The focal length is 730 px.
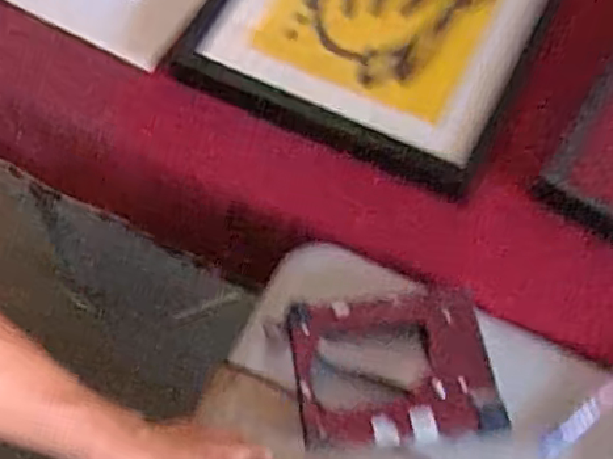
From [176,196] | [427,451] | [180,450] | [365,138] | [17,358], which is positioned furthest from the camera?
[176,196]

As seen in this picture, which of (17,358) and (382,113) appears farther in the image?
(382,113)

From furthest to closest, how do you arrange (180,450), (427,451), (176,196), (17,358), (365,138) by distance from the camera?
(176,196) → (365,138) → (427,451) → (180,450) → (17,358)

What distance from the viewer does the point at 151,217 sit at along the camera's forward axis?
0.817 metres

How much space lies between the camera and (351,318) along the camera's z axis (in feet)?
2.032

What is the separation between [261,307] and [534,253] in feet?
0.874

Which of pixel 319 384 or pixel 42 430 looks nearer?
pixel 42 430

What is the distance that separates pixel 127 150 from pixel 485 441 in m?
0.459

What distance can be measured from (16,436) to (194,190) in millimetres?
404

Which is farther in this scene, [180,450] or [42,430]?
[180,450]

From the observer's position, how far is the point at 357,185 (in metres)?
0.725

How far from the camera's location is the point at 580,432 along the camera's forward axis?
0.613 meters

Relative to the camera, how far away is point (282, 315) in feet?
2.021

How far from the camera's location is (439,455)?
23.32 inches

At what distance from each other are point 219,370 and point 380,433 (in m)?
0.140

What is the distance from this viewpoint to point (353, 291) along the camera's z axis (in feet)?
2.072

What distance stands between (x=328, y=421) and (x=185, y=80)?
37.1 centimetres

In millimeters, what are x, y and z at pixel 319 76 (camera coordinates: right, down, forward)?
(9, -144, 742)

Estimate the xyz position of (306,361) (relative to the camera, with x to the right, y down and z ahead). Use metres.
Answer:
(-0.001, 0.109, 0.596)

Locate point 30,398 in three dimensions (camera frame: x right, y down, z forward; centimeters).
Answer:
(-16.2, 9.9, 40.8)

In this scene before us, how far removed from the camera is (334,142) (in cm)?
71.6

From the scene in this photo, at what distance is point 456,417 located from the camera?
60.4 centimetres

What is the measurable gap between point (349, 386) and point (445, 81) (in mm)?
307
